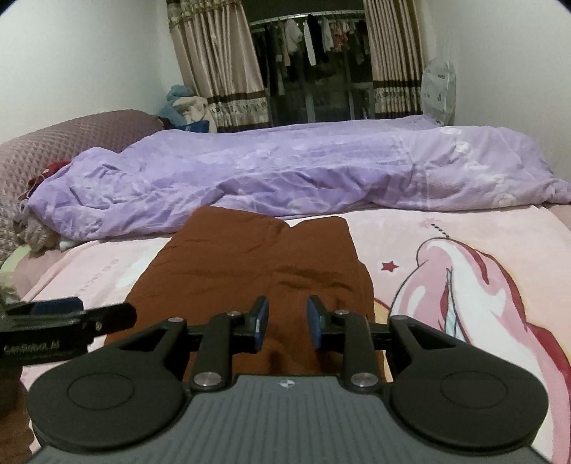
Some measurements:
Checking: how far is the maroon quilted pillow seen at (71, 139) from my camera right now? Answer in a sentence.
Along the camera's viewing axis, the maroon quilted pillow seen at (71, 139) is 111.7 cm out.
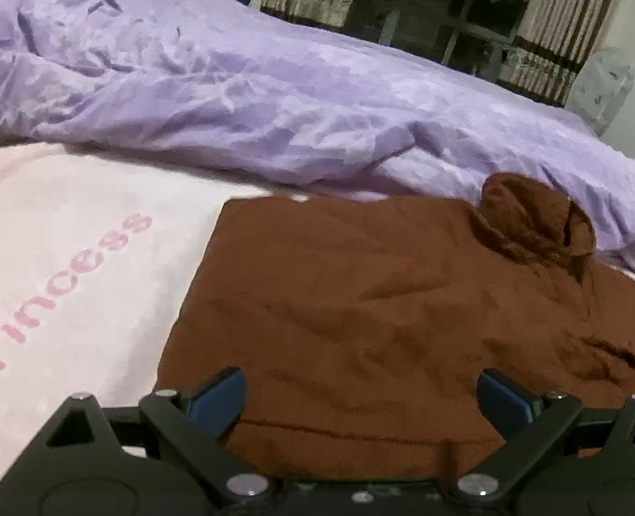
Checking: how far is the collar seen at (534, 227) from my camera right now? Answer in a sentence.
Along the camera's viewing axis, the collar seen at (534, 227) is 32.9 cm out.
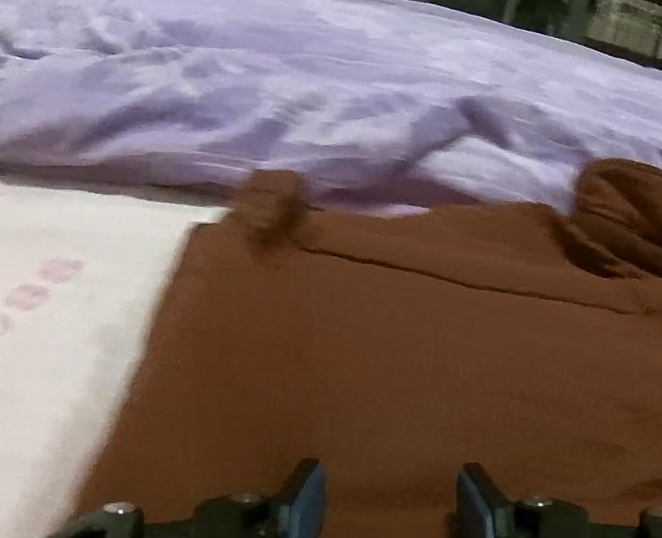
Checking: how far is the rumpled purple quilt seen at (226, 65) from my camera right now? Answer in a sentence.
Along the camera's viewing axis, the rumpled purple quilt seen at (226, 65) is 45.6 cm out.
